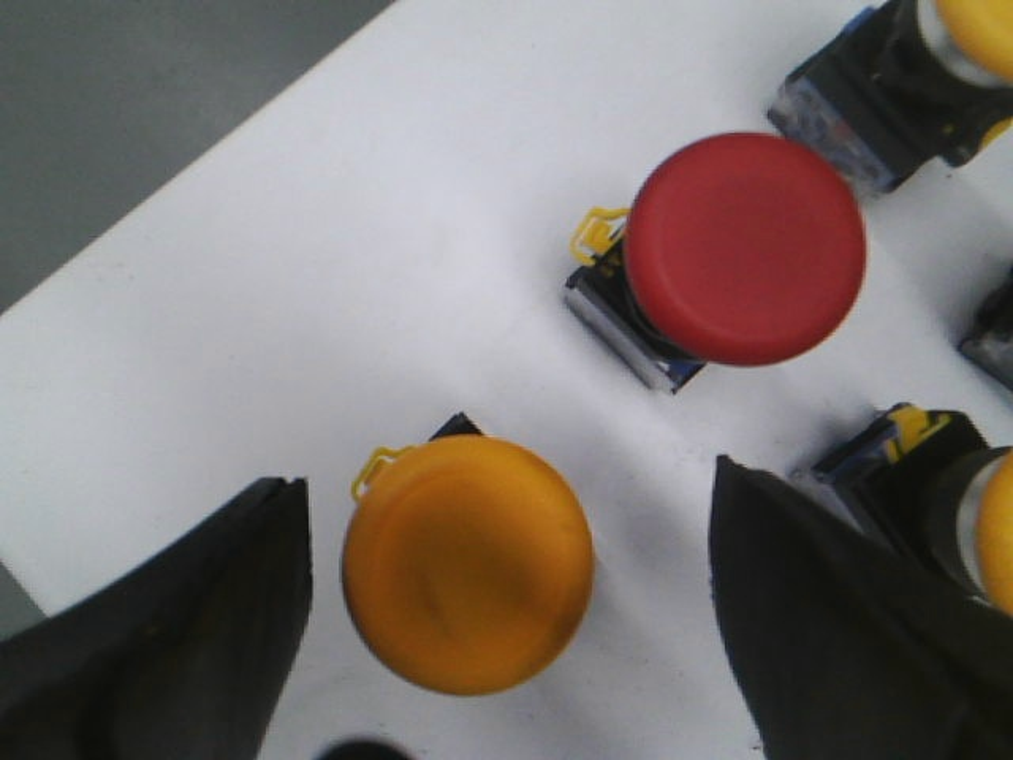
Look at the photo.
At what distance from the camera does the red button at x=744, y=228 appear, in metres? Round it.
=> 0.12
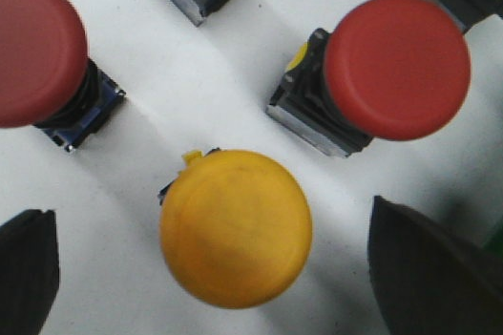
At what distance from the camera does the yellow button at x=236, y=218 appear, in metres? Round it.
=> 0.11
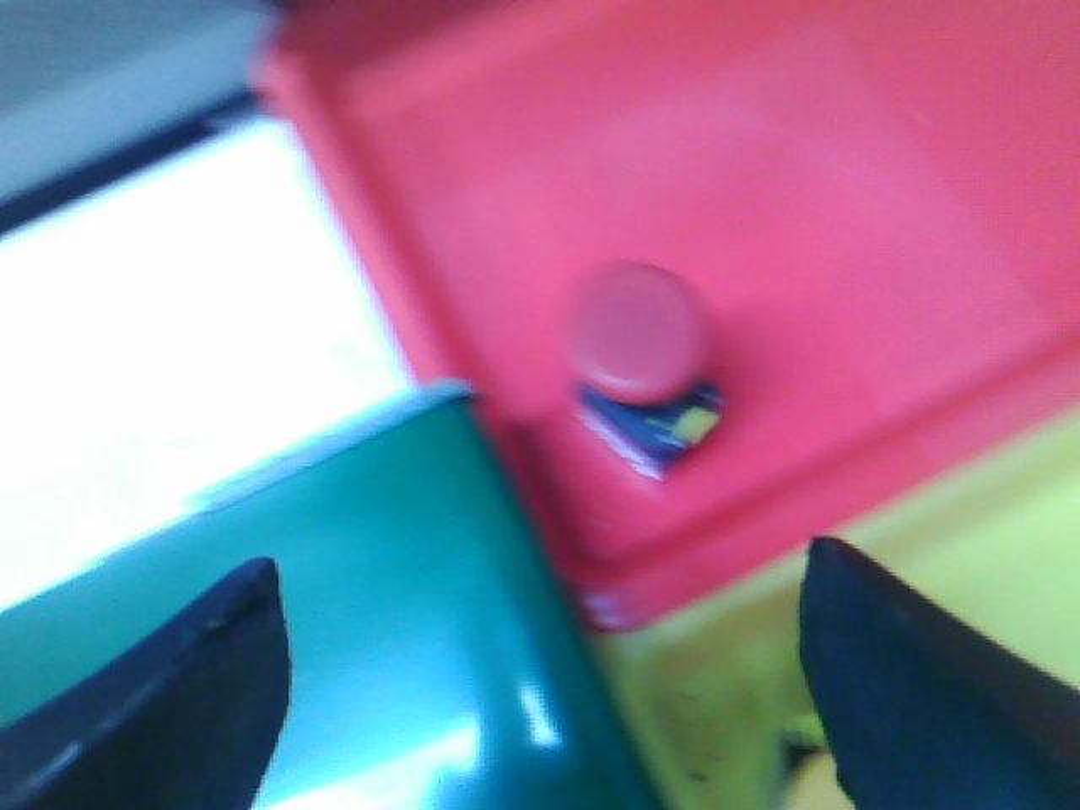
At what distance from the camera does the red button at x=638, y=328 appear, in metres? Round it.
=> 0.22
